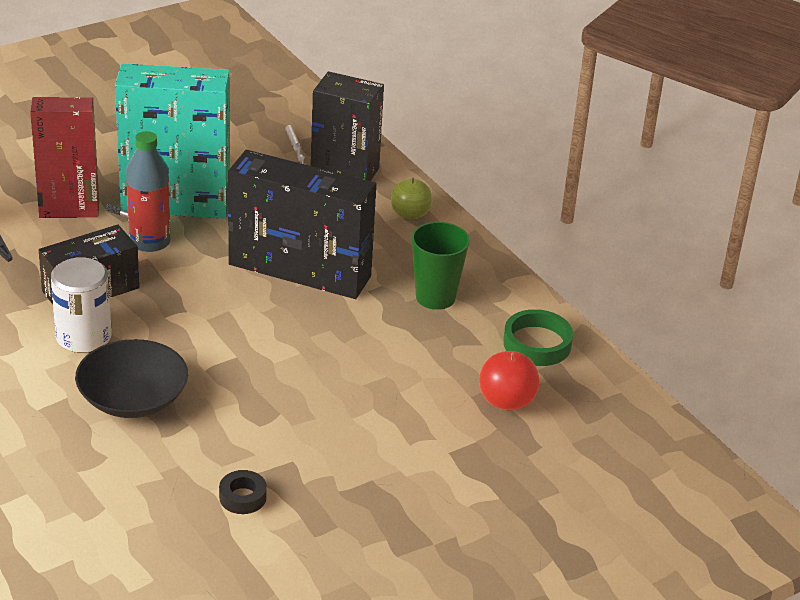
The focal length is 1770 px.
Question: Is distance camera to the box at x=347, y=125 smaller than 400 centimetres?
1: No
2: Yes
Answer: 2: Yes

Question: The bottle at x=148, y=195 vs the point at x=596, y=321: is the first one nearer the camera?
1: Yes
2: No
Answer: 1: Yes

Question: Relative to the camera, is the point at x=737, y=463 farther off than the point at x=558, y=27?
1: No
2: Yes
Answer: 1: No

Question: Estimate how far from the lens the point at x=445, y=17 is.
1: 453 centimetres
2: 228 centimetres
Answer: 1: 453 centimetres

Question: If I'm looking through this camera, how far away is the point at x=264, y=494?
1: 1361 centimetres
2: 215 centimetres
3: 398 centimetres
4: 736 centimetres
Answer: 2: 215 centimetres

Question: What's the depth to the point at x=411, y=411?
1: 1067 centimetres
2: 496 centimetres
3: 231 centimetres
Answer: 3: 231 centimetres

